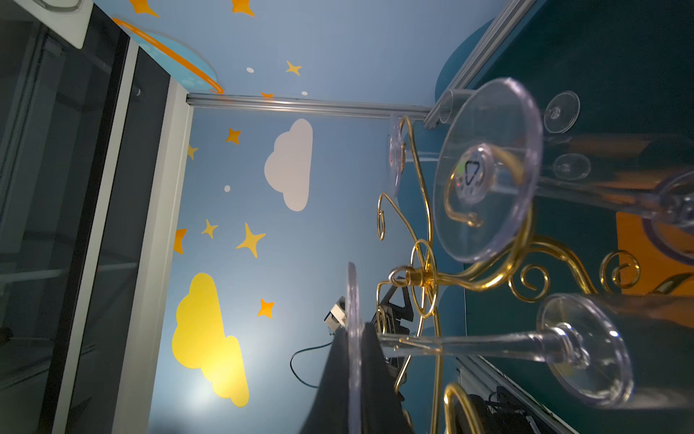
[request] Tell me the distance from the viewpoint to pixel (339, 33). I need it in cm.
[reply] Around 58 cm.
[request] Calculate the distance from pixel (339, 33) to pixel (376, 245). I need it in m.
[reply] Around 0.59 m.
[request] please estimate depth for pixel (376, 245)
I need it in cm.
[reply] Around 83 cm.
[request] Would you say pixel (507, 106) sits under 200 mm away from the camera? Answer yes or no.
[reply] Yes.
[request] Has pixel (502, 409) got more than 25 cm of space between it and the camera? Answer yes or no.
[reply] Yes.
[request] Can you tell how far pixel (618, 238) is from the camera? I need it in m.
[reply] Around 0.32 m.
